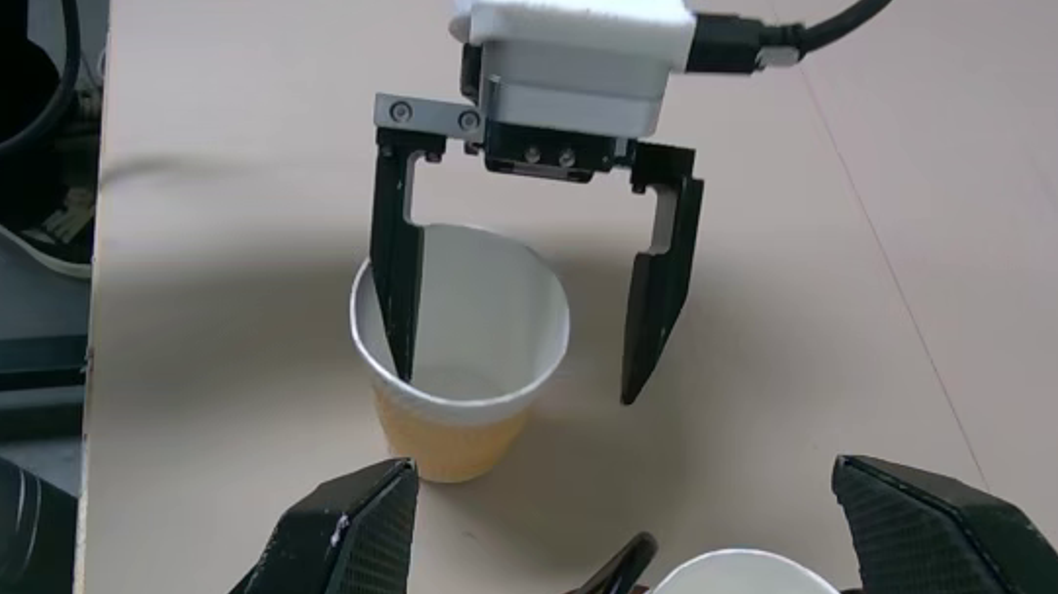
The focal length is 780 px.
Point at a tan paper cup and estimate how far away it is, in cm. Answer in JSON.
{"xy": [491, 325], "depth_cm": 29.7}
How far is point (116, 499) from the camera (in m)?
0.293
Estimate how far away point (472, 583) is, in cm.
30.8
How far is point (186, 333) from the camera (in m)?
0.330
